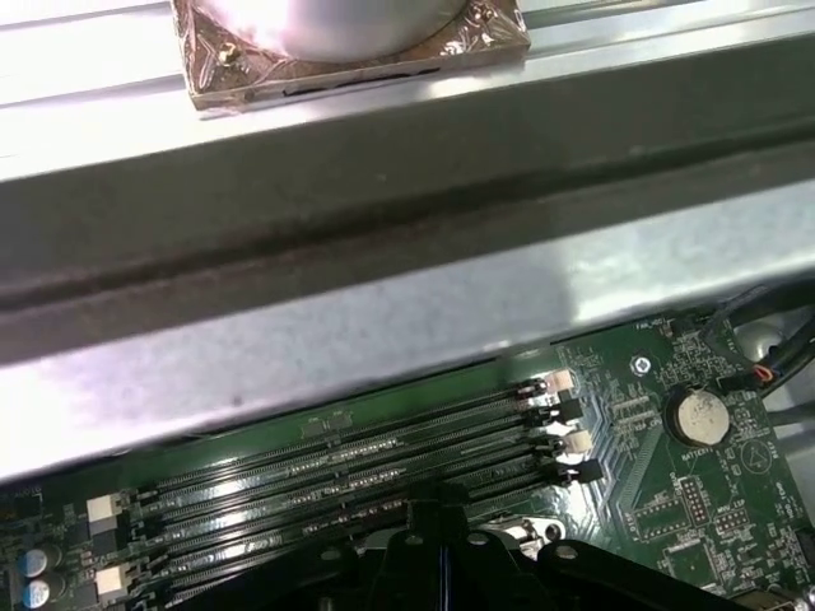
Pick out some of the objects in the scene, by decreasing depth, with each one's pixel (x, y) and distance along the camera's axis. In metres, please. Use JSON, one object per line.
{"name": "silver metal bar", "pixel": [96, 88], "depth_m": 0.225}
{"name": "black cable", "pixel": [799, 293], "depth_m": 0.223}
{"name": "copper foil box", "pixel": [220, 70], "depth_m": 0.221}
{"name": "black cable", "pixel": [801, 413], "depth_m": 0.212}
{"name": "white round object", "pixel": [317, 31], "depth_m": 0.211}
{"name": "black cable", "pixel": [777, 359], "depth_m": 0.208}
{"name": "black cable", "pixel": [802, 359], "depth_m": 0.207}
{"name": "black cable", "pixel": [707, 334], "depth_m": 0.199}
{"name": "white round object", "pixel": [702, 418], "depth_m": 0.184}
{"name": "green circuit board", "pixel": [573, 433], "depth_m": 0.167}
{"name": "white round object", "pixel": [33, 563], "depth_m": 0.153}
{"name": "silver metal bar", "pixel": [117, 396], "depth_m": 0.031}

